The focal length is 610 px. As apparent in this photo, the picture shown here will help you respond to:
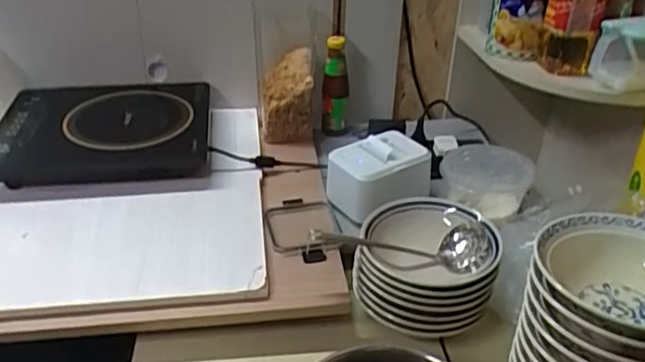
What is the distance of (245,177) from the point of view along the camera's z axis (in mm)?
1013

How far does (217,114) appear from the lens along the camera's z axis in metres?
1.18

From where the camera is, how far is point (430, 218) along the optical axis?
32.81 inches

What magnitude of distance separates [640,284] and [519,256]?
0.588ft

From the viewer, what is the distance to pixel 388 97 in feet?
3.87

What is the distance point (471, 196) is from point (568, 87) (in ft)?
0.75

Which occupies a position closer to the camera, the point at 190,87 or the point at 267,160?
the point at 267,160

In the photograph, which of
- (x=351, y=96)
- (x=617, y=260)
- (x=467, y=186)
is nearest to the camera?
(x=617, y=260)

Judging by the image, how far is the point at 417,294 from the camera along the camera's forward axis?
2.435ft

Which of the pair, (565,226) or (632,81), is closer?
(565,226)

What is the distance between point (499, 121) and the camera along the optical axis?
4.025ft

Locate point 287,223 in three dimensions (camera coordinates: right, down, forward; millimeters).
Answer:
(-52, 64, 907)

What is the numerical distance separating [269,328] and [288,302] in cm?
4.7

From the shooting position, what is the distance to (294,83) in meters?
1.07

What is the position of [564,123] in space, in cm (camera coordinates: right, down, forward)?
(48.5, -11.5, 121.2)

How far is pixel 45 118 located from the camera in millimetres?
1025

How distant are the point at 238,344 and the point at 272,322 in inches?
1.98

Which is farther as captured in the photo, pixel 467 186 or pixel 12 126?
pixel 12 126

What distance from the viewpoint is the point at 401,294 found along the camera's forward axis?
0.75m

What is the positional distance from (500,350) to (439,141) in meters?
0.39

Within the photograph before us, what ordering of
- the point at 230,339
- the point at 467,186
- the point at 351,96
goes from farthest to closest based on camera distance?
the point at 351,96 > the point at 467,186 > the point at 230,339

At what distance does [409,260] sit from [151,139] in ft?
1.47

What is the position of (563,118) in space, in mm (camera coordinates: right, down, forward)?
(479, -124, 1203)
